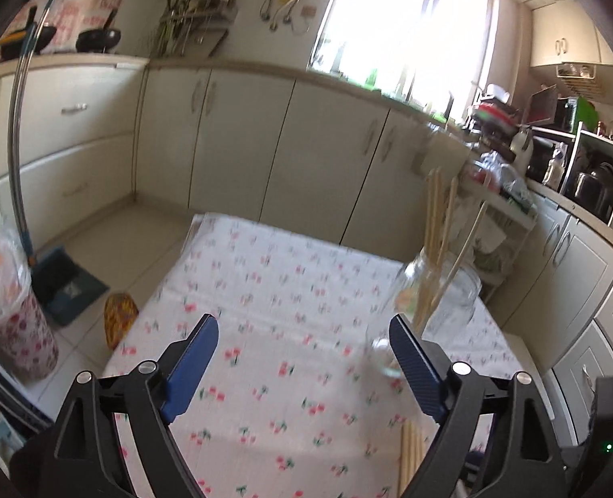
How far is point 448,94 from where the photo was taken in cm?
103.7

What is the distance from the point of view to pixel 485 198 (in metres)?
0.651

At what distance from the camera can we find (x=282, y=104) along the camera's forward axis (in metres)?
0.840

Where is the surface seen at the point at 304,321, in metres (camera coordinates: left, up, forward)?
(0.002, -0.076, 0.254)

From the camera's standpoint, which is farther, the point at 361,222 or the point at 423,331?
the point at 361,222

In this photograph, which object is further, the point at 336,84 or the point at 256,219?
the point at 256,219

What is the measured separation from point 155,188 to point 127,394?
1.299 meters

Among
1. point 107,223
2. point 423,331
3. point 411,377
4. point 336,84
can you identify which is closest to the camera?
point 411,377

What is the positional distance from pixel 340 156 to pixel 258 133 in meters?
0.343

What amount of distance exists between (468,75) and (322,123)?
1.265 metres

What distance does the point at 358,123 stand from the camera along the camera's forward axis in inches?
33.14

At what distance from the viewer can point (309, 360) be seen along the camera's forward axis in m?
0.211

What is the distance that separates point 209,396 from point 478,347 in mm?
354

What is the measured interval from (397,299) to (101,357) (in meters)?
0.725

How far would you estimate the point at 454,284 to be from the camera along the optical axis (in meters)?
0.172

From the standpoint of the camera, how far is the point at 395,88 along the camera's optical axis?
3.999 feet

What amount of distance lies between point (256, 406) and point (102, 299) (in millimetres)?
771

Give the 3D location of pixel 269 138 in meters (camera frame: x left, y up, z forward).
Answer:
(0.147, 0.442, 0.913)

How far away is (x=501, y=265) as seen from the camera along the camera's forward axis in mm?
732

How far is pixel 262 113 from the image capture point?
0.864 meters

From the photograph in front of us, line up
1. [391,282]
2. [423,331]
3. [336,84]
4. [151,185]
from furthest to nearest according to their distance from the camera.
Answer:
[151,185] > [336,84] > [391,282] > [423,331]

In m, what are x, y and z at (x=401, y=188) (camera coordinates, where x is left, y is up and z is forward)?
(-0.385, 0.245, 0.931)
